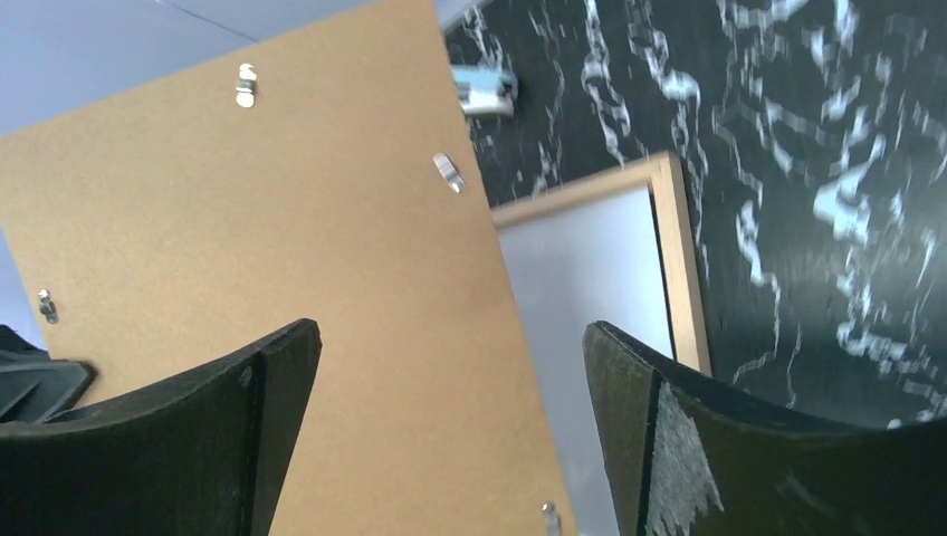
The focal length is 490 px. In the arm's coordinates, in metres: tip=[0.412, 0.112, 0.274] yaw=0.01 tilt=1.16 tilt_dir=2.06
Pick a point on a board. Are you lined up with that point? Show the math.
Board: at (211, 220)
Where the gripper would land if lowered straight down: (733, 316)
Gap right in the image ≈ -0.192 m
Gap up in the image ≈ 0.060 m
Image right, in the arm's axes = (cos(yaw), sin(yaw)) = (cos(0.01), sin(0.01)) = (1.000, 0.010)
Image up, in the arm's axes = (-sin(yaw), cos(yaw)) = (-0.010, 1.000)
Move = gap right * image right + gap up * image up = -0.192 * (1.000, 0.010) + 0.060 * (-0.010, 1.000) = (-0.193, 0.058) m
New position = tip + move = (0.412, 0.112) + (-0.193, 0.058) = (0.219, 0.170) m
Length of the move = sqrt((-0.193)^2 + 0.058^2) = 0.202 m
Lined up (within 0.02 m)? 0.202 >= 0.02, so no
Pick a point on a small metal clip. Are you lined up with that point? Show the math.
Small metal clip: at (445, 166)
Where the gripper would land if lowered straight down: (733, 316)
Gap right in the image ≈ -0.082 m
Gap up in the image ≈ 0.084 m
Image right, in the arm's axes = (cos(yaw), sin(yaw)) = (cos(0.01), sin(0.01)) = (1.000, 0.010)
Image up, in the arm's axes = (-sin(yaw), cos(yaw)) = (-0.010, 1.000)
Move = gap right * image right + gap up * image up = -0.082 * (1.000, 0.010) + 0.084 * (-0.010, 1.000) = (-0.083, 0.083) m
New position = tip + move = (0.412, 0.112) + (-0.083, 0.083) = (0.329, 0.195) m
Length of the move = sqrt((-0.083)^2 + 0.083^2) = 0.117 m
Lined up (within 0.02 m)? 0.117 >= 0.02, so no
